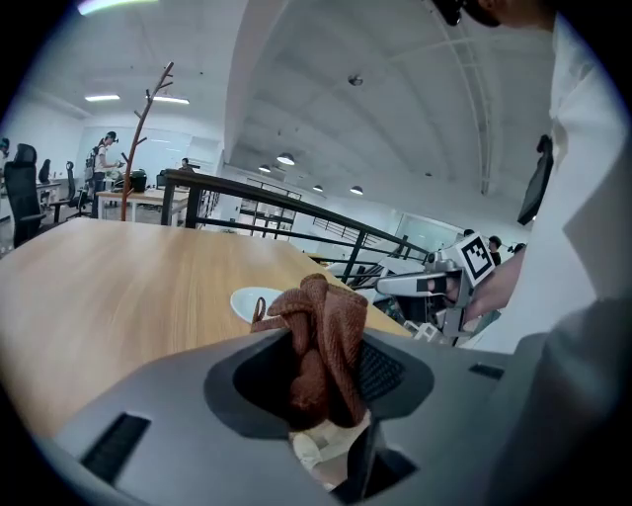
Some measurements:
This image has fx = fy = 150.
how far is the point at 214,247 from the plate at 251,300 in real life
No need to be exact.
0.3 metres
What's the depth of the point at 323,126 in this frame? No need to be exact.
3.5 metres
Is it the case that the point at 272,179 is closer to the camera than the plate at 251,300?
no
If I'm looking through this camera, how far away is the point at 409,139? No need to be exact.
2.9 metres
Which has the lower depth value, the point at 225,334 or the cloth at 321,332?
the cloth at 321,332
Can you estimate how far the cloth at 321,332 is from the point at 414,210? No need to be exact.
6.4 metres
